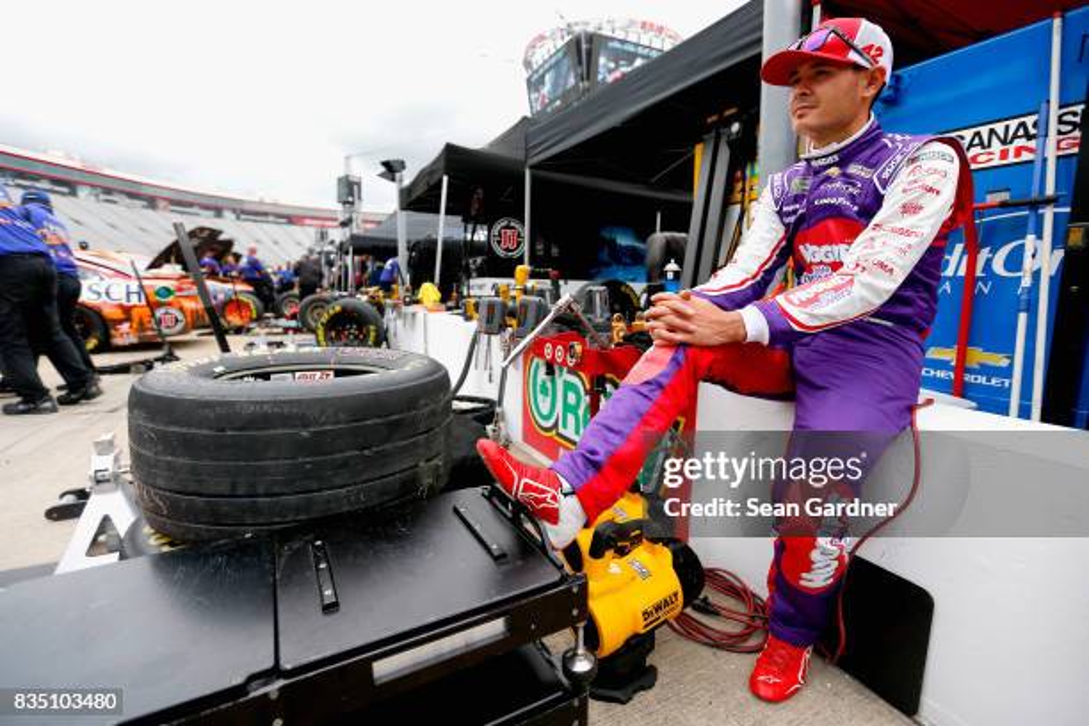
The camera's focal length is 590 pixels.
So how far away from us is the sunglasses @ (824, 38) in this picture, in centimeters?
130.0 cm.
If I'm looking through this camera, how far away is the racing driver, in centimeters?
118.0 cm.
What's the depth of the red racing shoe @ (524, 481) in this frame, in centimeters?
109.5 cm.
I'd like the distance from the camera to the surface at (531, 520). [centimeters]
109.8 cm.
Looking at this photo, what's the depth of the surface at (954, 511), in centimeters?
115.8 cm.
